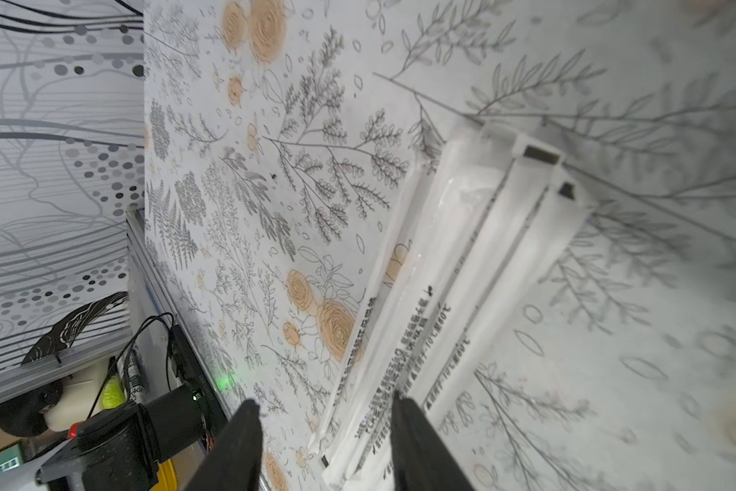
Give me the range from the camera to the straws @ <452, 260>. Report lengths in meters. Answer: 0.142 m
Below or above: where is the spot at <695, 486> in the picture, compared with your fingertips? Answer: below
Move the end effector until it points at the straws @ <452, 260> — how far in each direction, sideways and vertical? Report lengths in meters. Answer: right 0.051 m; up 0.011 m
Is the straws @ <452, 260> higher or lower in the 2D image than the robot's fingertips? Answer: higher
